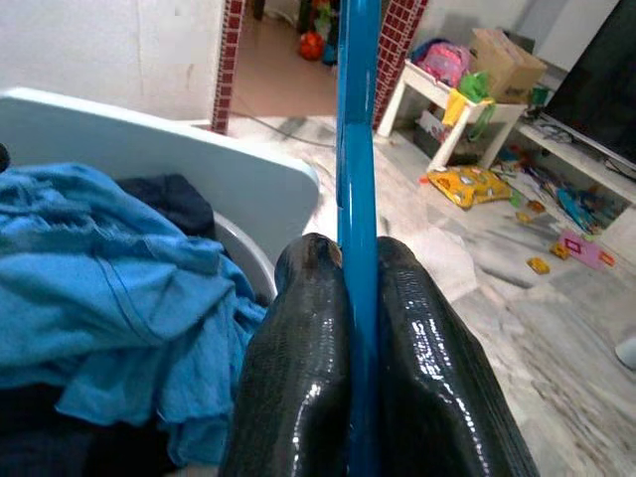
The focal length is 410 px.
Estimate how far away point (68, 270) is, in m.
0.250
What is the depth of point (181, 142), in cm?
45.0
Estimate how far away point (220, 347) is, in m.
0.278
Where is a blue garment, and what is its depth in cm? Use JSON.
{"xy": [126, 312], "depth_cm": 23.9}
